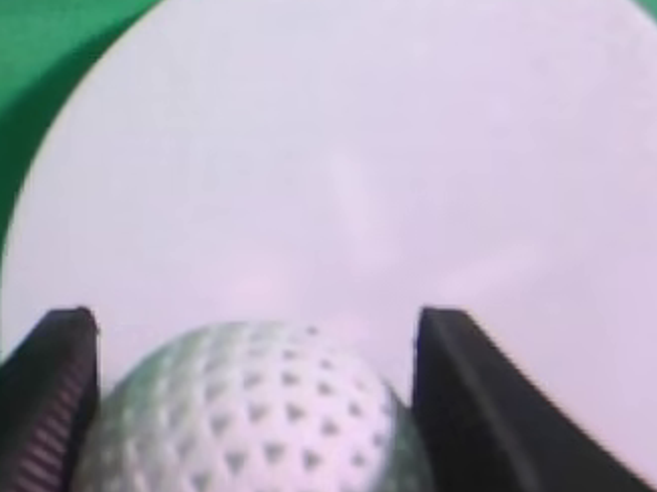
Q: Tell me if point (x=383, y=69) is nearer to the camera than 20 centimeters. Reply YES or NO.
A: YES
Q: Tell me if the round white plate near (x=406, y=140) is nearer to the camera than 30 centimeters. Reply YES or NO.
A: YES
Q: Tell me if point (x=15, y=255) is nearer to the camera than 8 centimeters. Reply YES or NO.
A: NO
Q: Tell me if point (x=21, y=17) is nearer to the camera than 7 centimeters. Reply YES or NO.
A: NO
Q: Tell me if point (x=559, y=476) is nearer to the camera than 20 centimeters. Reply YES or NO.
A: YES
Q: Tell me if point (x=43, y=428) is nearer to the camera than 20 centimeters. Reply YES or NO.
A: YES
